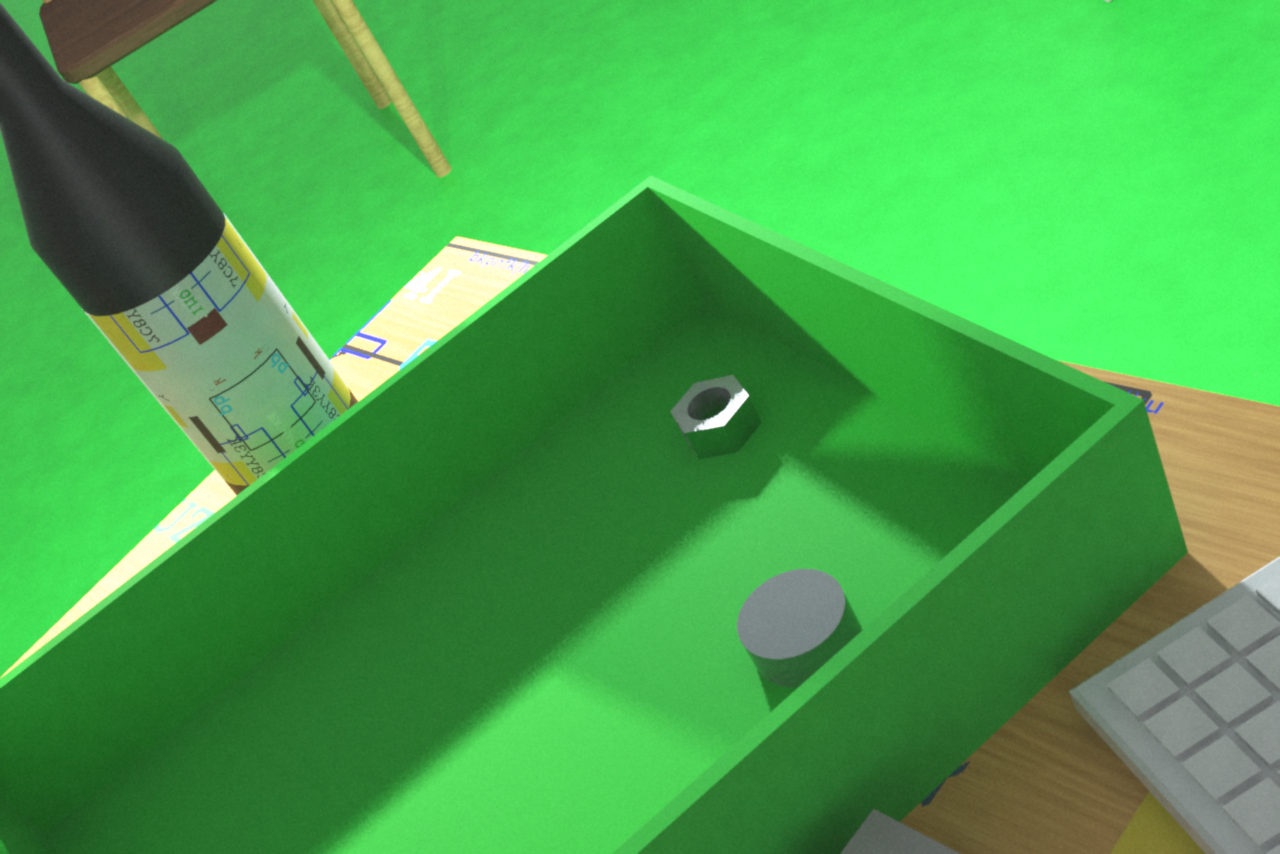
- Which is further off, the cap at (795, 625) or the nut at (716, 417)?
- the nut
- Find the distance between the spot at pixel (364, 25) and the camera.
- 239.4 cm
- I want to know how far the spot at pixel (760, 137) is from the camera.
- 222.9 cm
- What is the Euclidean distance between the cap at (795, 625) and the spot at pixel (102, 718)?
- 31.5 cm
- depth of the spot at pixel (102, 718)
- 67.6 cm
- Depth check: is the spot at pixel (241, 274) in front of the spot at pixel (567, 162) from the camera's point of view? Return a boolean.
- true
